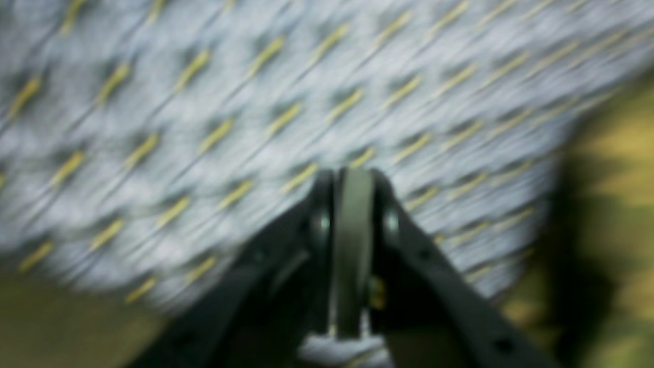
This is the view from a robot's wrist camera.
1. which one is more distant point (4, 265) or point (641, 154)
point (641, 154)
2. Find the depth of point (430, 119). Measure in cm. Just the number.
17.7
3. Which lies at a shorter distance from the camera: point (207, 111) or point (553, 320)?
point (207, 111)
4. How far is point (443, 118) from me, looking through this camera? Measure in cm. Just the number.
17.8
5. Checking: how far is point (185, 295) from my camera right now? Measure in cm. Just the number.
17.2
